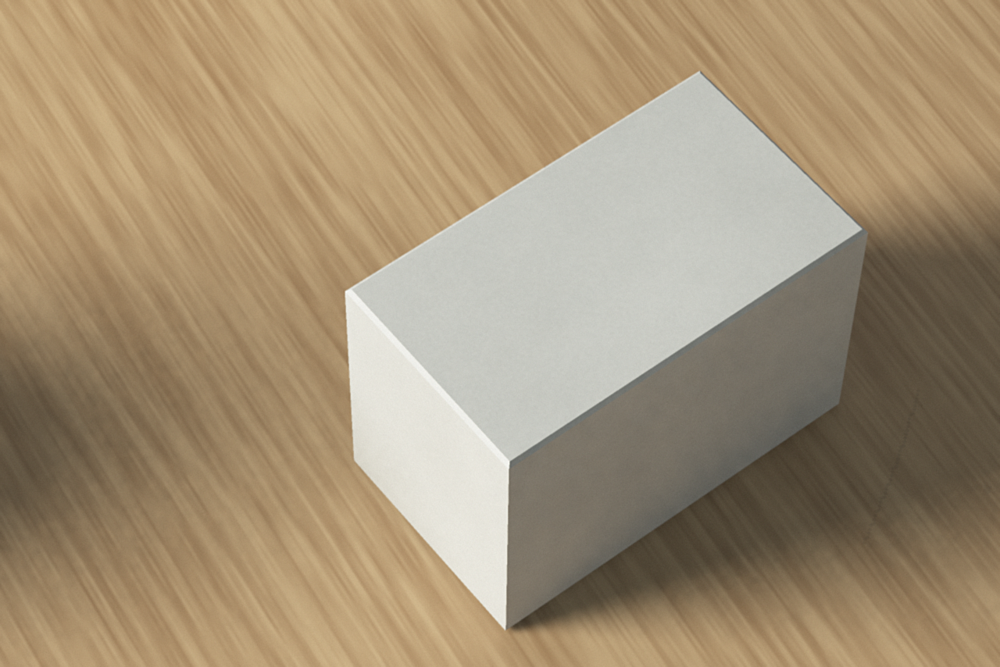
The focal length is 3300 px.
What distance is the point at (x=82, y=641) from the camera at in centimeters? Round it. 61 cm
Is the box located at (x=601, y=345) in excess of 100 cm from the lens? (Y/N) N
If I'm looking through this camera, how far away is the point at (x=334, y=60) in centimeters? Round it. 69 cm
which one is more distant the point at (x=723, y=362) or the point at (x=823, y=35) The point at (x=823, y=35)
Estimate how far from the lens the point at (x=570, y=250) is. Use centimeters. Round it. 59 cm
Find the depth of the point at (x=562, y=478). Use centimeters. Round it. 58 cm
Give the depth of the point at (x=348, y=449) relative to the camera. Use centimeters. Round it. 63 cm
